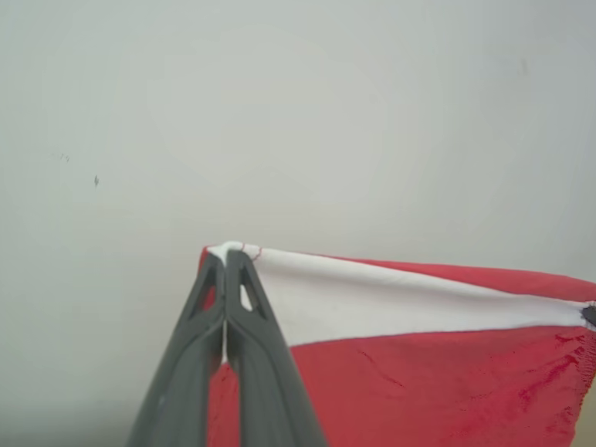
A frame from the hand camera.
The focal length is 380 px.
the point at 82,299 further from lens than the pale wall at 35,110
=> yes
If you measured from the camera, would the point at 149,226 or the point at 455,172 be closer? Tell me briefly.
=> The point at 149,226 is closer to the camera.
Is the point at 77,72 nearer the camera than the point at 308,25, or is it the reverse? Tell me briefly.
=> That would be the point at 77,72.
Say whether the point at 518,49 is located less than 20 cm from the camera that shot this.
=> no
